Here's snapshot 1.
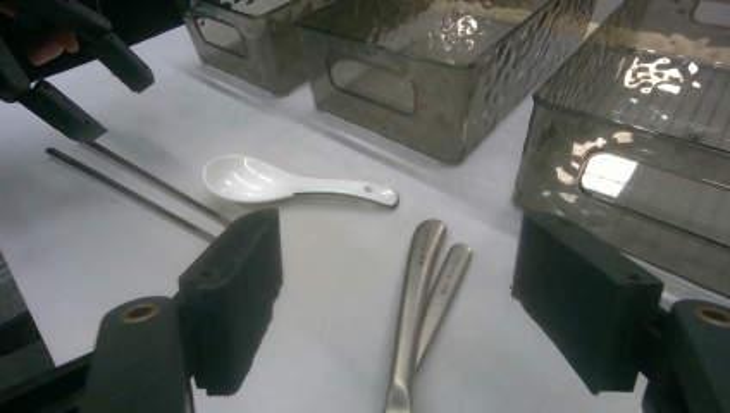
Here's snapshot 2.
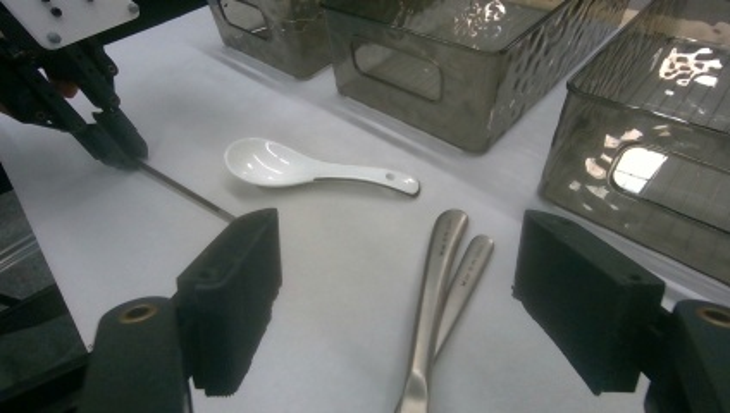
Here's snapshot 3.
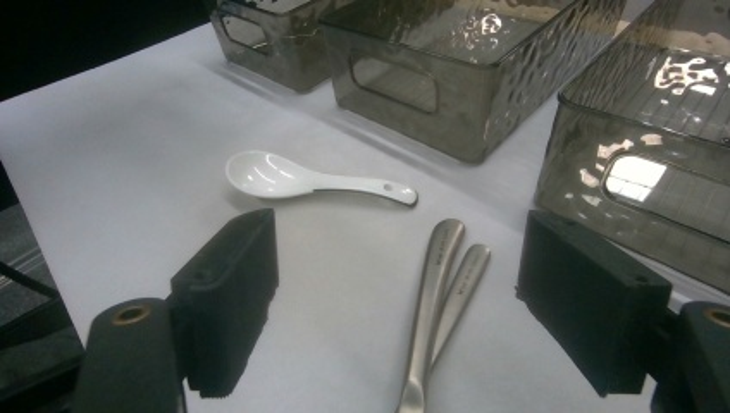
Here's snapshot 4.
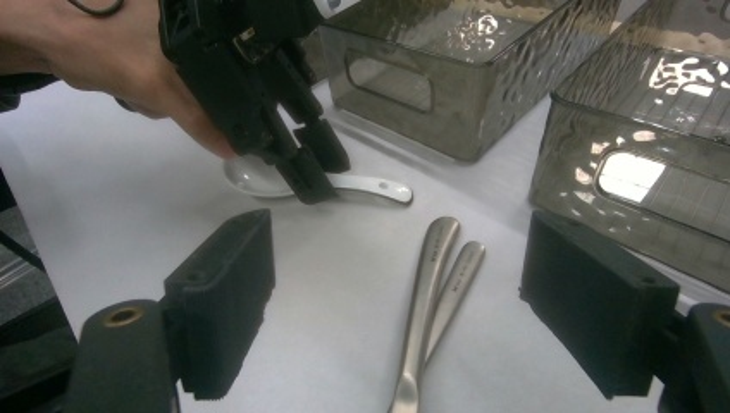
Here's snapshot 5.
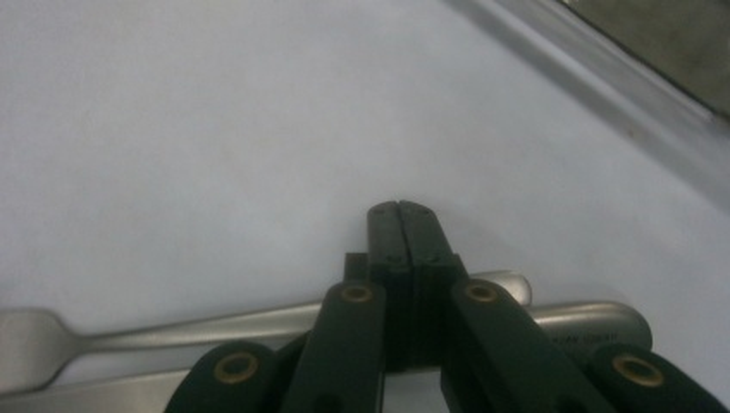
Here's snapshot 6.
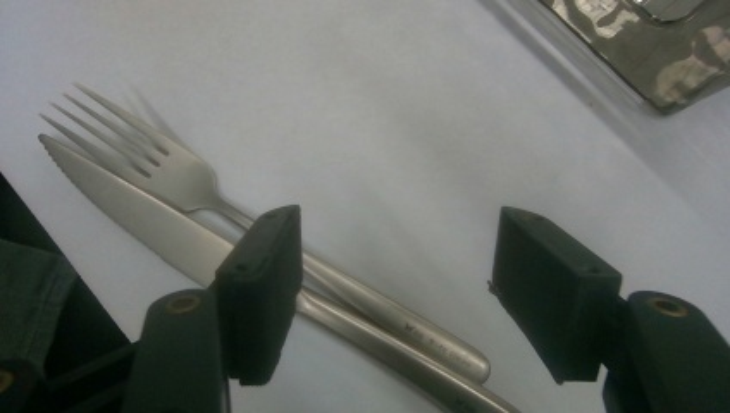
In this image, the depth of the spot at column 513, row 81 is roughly 181mm.
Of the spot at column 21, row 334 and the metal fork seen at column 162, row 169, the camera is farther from the spot at column 21, row 334.
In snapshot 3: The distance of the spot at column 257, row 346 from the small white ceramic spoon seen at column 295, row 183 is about 117mm.
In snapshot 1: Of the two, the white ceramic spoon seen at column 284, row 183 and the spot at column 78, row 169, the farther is the spot at column 78, row 169.
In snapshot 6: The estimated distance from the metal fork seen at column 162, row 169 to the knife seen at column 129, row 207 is 20mm.
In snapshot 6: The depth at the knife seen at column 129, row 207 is 154mm.
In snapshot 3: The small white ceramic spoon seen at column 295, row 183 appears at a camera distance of 268mm.
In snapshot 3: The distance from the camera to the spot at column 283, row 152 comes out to 306mm.
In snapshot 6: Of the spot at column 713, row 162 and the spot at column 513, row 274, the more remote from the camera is the spot at column 713, row 162.
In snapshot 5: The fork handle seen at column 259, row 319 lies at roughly 104mm from the camera.
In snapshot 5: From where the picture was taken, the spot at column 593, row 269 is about 112mm away.
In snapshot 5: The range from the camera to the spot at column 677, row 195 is 116mm.
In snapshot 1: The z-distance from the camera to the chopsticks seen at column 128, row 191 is 285mm.
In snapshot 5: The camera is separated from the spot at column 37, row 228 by 113mm.
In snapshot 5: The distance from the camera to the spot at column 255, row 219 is 114mm.
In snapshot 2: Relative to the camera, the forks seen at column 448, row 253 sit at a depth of 210mm.
